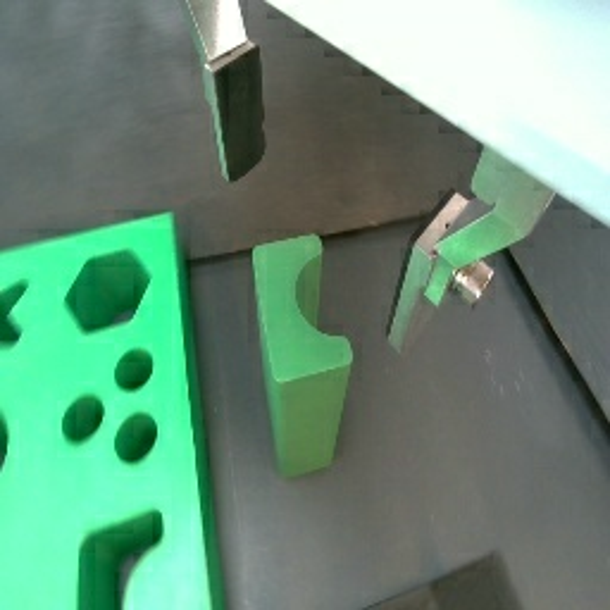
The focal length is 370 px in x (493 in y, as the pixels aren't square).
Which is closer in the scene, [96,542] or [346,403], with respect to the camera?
[96,542]

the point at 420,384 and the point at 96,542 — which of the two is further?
the point at 420,384

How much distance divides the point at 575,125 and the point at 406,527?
20.6cm

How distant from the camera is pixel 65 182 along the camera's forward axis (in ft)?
0.919

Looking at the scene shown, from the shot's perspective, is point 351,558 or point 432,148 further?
point 432,148

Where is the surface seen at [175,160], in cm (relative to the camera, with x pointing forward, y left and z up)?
(29.1, 9.6, 8.5)

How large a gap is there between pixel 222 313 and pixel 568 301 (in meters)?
0.263

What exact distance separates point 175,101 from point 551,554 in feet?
1.121

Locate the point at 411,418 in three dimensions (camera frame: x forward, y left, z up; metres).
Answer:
(0.256, -0.078, -0.059)

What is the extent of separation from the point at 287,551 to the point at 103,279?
18.5 centimetres

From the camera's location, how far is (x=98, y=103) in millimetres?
275

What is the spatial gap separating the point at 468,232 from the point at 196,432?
0.549 ft

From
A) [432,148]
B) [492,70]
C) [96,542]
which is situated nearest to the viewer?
[492,70]

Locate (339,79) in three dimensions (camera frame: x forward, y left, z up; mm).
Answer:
(301, -34, 137)

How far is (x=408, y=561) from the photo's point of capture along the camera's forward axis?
216 millimetres

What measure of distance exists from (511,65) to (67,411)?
0.226 m

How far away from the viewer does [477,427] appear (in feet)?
0.834

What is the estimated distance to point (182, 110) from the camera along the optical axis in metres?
0.286

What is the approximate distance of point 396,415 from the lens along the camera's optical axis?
0.257 meters

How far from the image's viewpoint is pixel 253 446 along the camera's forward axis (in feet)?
0.805

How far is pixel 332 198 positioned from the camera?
31.6cm

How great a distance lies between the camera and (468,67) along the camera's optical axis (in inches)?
2.75

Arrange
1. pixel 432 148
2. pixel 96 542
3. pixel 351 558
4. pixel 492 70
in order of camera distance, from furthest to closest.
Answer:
pixel 432 148 > pixel 351 558 > pixel 96 542 > pixel 492 70
